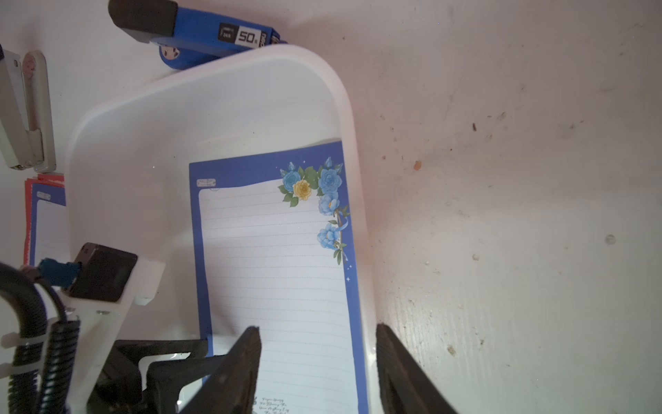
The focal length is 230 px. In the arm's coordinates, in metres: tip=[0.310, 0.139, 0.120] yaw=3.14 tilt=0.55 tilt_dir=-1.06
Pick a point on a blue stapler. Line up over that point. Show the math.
Blue stapler: pixel (200, 35)
Spot straight below the gripper: (357, 271)
Offset right in the picture ≈ -0.125 m
Offset up in the picture ≈ 0.185 m
Picture right, in the arm's axes = (cos(yaw), sin(yaw)) = (cos(3.14), sin(3.14)) = (-1.000, 0.002)
Picture up, in the arm's axes = (-sin(yaw), cos(yaw)) = (-0.002, -1.000)
Move = offset right · picture right + offset up · picture up = -0.125 · (-1.000, 0.002) + 0.185 · (-0.002, -1.000) = (0.125, -0.185) m
Goal = tip + move = (0.310, 0.139) + (0.125, -0.185) = (0.435, -0.046) m
Distance to move = √(0.125² + (-0.185)²) = 0.223 m
Lined up before moving (within 0.02 m)? 0.223 ≥ 0.02, so no
